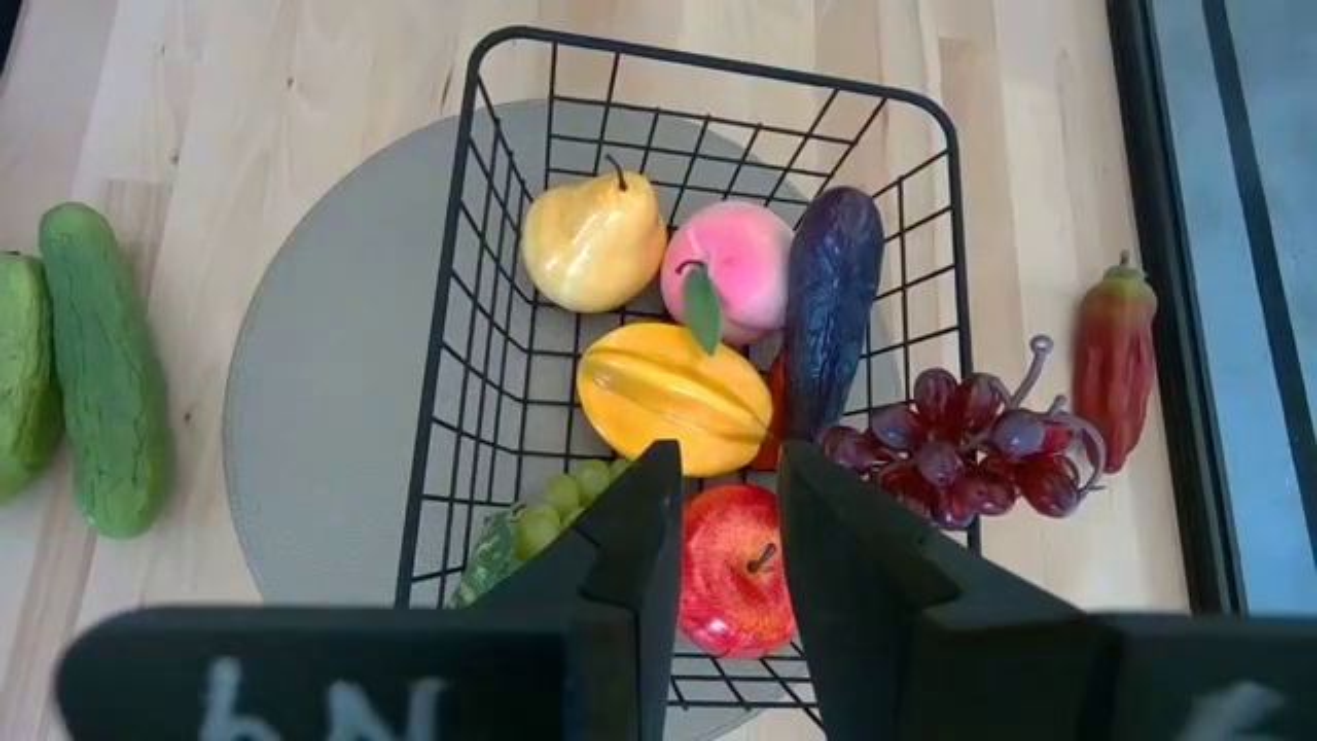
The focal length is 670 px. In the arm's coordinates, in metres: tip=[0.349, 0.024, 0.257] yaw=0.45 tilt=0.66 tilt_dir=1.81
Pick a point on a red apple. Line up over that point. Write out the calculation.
Red apple: pixel (733, 610)
Spot straight below the gripper: (595, 538)
Gap right in the picture ≈ 0.056 m
Gap up in the picture ≈ -0.031 m
Picture right, in the arm's axes = (cos(yaw), sin(yaw)) = (cos(0.45), sin(0.45)) = (0.900, 0.435)
Picture up, in the arm's axes = (-sin(yaw), cos(yaw)) = (-0.435, 0.900)
Move = gap right · picture right + gap up · picture up = 0.056 · (0.900, 0.435) + (-0.031) · (-0.435, 0.900) = (0.064, -0.004) m
Target = tip + move = (0.349, 0.024) + (0.064, -0.004) = (0.413, 0.020) m
Length of the move = √(0.064² + (-0.004)²) = 0.064 m
Lined up to begin with (within 0.02 m)? 0.064 ≥ 0.02, so no
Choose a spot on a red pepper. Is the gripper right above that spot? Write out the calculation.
Red pepper: pixel (1114, 338)
Spot straight below the gripper: (595, 538)
Gap right in the picture ≈ 0.323 m
Gap up in the picture ≈ 0.125 m
Picture right, in the arm's axes = (cos(yaw), sin(yaw)) = (cos(0.45), sin(0.45)) = (0.900, 0.435)
Picture up, in the arm's axes = (-sin(yaw), cos(yaw)) = (-0.435, 0.900)
Move = gap right · picture right + gap up · picture up = 0.323 · (0.900, 0.435) + 0.125 · (-0.435, 0.900) = (0.236, 0.253) m
Target = tip + move = (0.349, 0.024) + (0.236, 0.253) = (0.585, 0.277) m
Length of the move = √(0.236² + 0.253²) = 0.346 m
Lined up (within 0.02 m)? 0.346 ≥ 0.02, so no
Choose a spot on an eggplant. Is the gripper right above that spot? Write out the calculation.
Eggplant: pixel (834, 264)
Spot straight below the gripper: (595, 538)
Gap right in the picture ≈ 0.101 m
Gap up in the picture ≈ 0.123 m
Picture right, in the arm's axes = (cos(yaw), sin(yaw)) = (cos(0.45), sin(0.45)) = (0.900, 0.435)
Picture up, in the arm's axes = (-sin(yaw), cos(yaw)) = (-0.435, 0.900)
Move = gap right · picture right + gap up · picture up = 0.101 · (0.900, 0.435) + 0.123 · (-0.435, 0.900) = (0.037, 0.155) m
Target = tip + move = (0.349, 0.024) + (0.037, 0.155) = (0.386, 0.179) m
Length of the move = √(0.037² + 0.155²) = 0.159 m
Lined up (within 0.02 m)? 0.159 ≥ 0.02, so no
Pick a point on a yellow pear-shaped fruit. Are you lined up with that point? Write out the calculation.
Yellow pear-shaped fruit: pixel (597, 229)
Spot straight below the gripper: (595, 538)
Gap right in the picture ≈ -0.009 m
Gap up in the picture ≈ 0.144 m
Picture right, in the arm's axes = (cos(yaw), sin(yaw)) = (cos(0.45), sin(0.45)) = (0.900, 0.435)
Picture up, in the arm's axes = (-sin(yaw), cos(yaw)) = (-0.435, 0.900)
Move = gap right · picture right + gap up · picture up = -0.009 · (0.900, 0.435) + 0.144 · (-0.435, 0.900) = (-0.071, 0.126) m
Target = tip + move = (0.349, 0.024) + (-0.071, 0.126) = (0.278, 0.150) m
Length of the move = √((-0.071)² + 0.126²) = 0.145 m
Lined up (within 0.02 m)? 0.145 ≥ 0.02, so no
